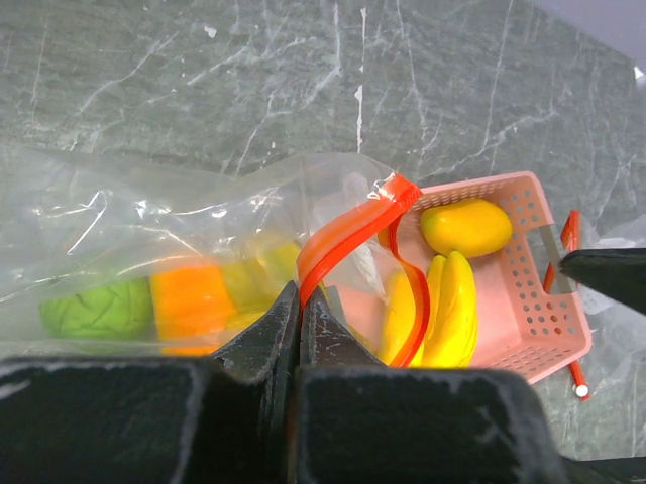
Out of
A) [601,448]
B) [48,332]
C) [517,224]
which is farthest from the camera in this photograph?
[601,448]

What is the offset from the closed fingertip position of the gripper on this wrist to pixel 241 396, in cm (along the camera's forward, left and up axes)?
(-10.1, 1.1, 0.0)

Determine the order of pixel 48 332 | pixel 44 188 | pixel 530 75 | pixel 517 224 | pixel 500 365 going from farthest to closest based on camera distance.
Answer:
pixel 530 75
pixel 517 224
pixel 500 365
pixel 44 188
pixel 48 332

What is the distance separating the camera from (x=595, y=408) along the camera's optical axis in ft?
1.738

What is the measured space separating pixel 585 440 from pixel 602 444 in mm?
32

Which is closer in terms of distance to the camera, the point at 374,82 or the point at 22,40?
the point at 22,40

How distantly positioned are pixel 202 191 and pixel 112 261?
9.9 cm

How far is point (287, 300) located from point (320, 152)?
326 millimetres

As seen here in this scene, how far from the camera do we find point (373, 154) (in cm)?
46.2

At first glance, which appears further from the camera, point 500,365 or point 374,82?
point 374,82

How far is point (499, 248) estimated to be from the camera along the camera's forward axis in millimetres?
457

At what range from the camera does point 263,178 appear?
397 mm

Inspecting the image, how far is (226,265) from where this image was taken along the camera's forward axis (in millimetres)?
337

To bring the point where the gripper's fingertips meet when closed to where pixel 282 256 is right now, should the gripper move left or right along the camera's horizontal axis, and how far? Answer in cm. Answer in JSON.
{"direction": "left", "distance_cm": 3.6}

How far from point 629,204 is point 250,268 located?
0.672 meters

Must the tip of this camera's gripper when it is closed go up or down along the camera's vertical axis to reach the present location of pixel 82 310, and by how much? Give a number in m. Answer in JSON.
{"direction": "down", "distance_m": 0.029}

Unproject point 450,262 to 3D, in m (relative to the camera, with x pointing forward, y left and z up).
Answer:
(0.410, -0.133, -0.019)

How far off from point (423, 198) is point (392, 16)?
0.934 feet

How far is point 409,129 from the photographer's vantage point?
0.492 metres

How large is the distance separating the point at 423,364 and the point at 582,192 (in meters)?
0.450

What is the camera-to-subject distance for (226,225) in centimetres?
37.2

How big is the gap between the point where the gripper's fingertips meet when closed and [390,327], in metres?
0.218

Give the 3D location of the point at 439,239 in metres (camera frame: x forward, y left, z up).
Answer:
(0.425, -0.126, 0.006)

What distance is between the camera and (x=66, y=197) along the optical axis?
325mm

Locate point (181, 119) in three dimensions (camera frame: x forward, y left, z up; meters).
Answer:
(0.378, 0.135, 0.120)

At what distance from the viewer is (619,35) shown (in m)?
0.714

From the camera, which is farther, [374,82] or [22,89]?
[374,82]
